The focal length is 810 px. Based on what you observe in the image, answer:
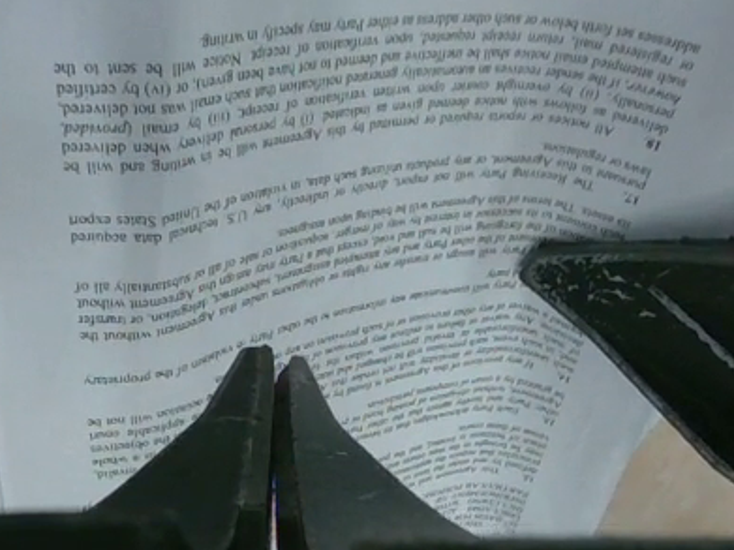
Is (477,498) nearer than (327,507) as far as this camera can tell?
No

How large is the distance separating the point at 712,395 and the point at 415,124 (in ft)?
0.356

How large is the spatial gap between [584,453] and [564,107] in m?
0.149

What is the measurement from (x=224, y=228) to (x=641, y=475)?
0.259 meters

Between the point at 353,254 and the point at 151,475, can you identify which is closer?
the point at 151,475

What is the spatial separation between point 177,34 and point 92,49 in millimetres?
20

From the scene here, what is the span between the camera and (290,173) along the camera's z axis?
207 millimetres

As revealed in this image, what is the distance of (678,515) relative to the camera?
1.372 feet

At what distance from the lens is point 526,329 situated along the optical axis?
0.905 ft

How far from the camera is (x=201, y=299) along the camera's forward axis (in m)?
0.216

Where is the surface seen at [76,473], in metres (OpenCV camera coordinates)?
(-0.081, 0.056, 0.219)

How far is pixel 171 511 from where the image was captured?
3.03 inches

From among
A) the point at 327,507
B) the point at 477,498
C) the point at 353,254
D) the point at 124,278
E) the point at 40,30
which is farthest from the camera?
the point at 477,498

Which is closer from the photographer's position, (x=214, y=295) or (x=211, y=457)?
(x=211, y=457)

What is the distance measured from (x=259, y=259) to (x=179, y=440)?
11.6 cm

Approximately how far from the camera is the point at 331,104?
0.693ft

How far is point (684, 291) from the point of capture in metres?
0.229

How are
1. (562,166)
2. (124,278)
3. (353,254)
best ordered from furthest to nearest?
(562,166) > (353,254) > (124,278)

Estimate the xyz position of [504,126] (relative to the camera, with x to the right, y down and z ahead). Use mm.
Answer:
(38, -42, 238)

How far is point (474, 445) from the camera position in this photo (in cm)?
29.5

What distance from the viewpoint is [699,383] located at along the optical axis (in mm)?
233

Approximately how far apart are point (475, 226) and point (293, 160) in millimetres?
68

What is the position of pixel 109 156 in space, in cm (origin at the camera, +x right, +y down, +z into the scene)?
(-6.2, -2.8, 18.8)
